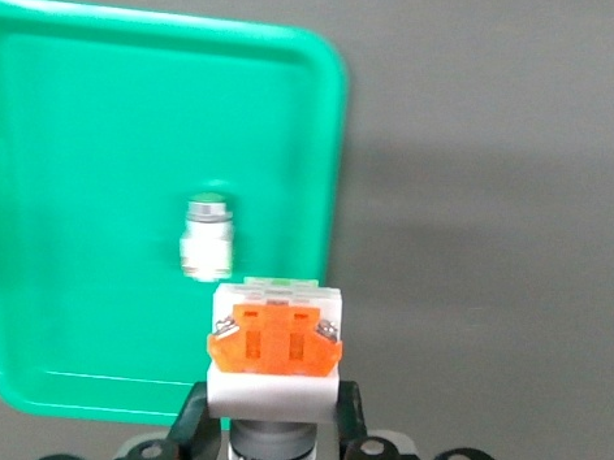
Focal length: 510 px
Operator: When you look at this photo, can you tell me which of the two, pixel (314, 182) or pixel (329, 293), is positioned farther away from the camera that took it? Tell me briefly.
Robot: Pixel (314, 182) is further away.
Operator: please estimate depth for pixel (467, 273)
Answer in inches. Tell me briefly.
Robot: Pixel (467, 273) sits about 16.5 inches away.
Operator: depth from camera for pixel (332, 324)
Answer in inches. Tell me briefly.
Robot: Somewhere near 5.7 inches.
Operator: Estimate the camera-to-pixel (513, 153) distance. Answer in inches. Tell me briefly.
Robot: It's about 15.1 inches away.
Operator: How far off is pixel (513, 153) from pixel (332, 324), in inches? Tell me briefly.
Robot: Close to 11.6 inches.
